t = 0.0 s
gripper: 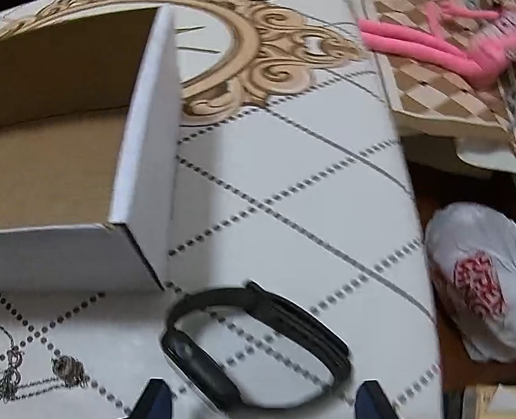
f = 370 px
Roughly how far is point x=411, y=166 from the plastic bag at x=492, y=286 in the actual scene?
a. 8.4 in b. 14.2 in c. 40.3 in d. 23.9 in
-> b
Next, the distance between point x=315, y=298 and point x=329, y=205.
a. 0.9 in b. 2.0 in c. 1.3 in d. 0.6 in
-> b
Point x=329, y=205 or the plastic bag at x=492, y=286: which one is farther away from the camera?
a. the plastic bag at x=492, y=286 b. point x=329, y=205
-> a
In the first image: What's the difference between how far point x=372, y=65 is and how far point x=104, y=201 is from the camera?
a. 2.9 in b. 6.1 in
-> a
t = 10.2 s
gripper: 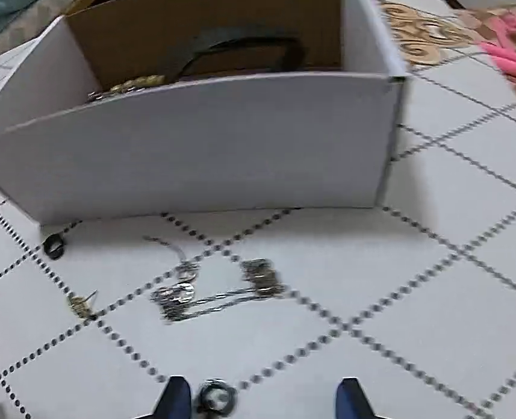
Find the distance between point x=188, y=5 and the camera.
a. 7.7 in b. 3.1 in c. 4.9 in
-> a
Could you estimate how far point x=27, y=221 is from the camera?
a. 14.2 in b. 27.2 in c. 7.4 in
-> c
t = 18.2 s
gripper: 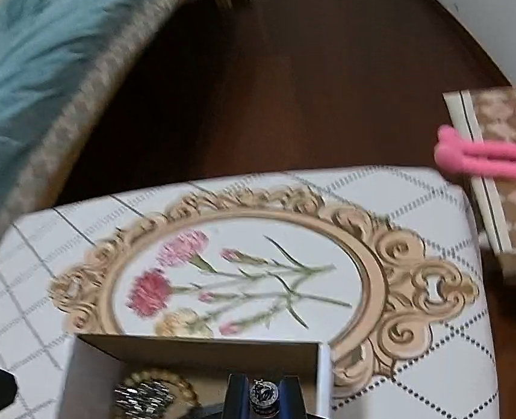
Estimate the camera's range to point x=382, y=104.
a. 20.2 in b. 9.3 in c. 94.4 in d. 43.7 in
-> d
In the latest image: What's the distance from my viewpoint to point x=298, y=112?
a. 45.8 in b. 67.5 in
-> a
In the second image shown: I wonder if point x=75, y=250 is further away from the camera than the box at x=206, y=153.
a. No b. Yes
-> b
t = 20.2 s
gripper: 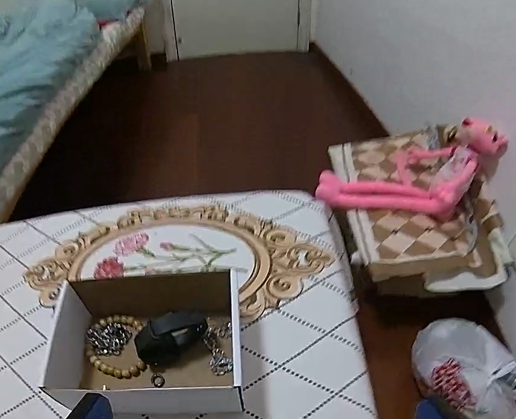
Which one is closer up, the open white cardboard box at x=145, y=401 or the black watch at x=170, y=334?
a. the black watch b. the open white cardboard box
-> b
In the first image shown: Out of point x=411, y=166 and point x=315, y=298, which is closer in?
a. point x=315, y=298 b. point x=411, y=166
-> a
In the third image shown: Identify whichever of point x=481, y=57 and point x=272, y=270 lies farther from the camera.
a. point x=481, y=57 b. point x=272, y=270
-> a
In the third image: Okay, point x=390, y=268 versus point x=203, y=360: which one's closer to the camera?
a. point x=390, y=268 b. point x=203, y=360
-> b
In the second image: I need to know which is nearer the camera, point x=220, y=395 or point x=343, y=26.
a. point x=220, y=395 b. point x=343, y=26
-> a
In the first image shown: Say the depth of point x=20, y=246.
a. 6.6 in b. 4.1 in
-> b
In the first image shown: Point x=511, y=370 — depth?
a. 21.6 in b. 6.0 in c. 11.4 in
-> a
